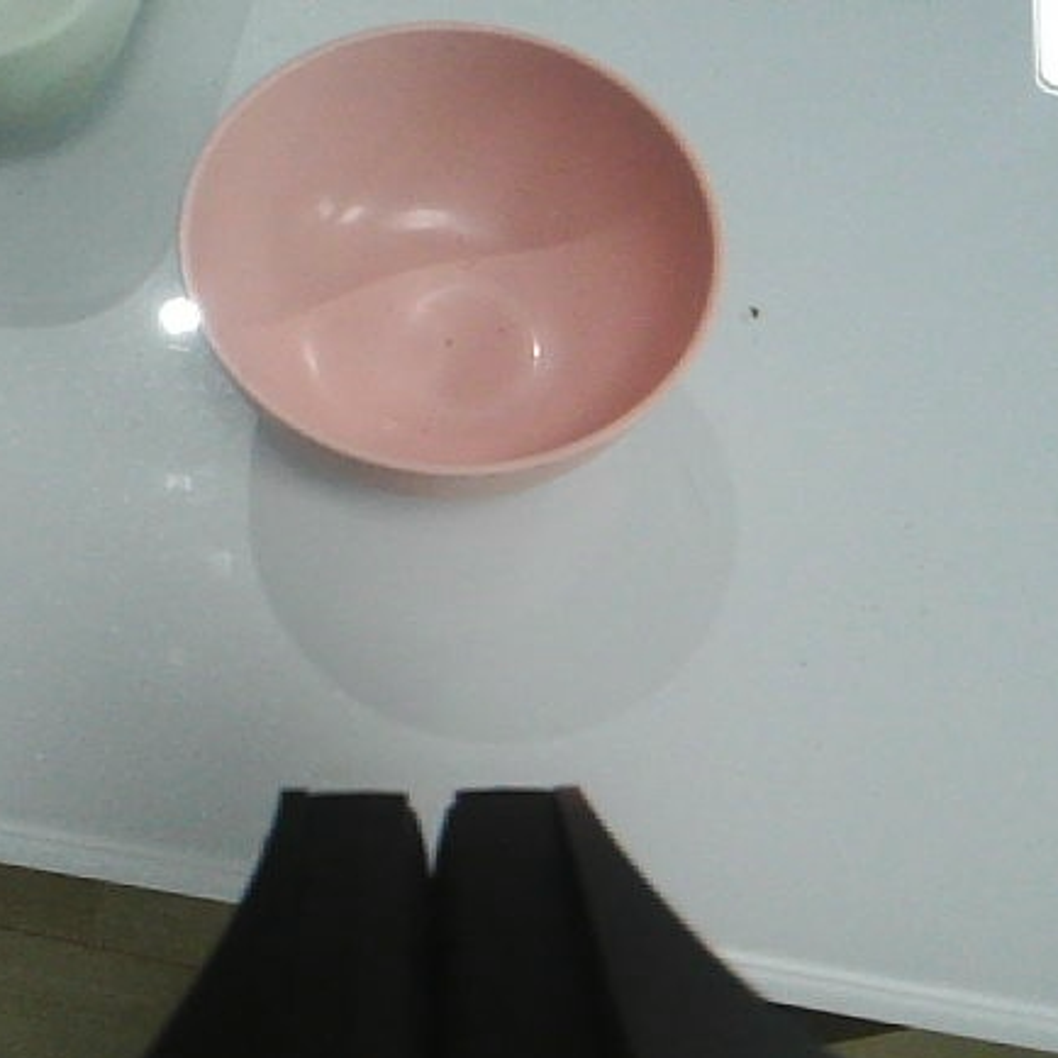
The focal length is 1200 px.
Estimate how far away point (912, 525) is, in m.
0.339
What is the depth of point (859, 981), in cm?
29.4
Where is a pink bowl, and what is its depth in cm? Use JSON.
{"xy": [452, 249], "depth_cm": 35.5}
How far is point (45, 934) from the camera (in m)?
1.022
